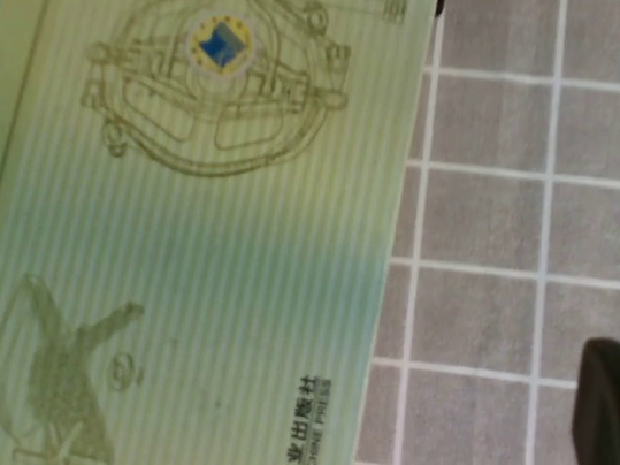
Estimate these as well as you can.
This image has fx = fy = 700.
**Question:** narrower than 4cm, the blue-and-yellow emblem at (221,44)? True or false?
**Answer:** True

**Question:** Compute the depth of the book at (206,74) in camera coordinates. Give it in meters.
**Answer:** 0.179m

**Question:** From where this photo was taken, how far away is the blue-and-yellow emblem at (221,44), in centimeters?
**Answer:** 18.0cm

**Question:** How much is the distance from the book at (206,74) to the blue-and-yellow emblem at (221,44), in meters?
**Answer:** 0.009m

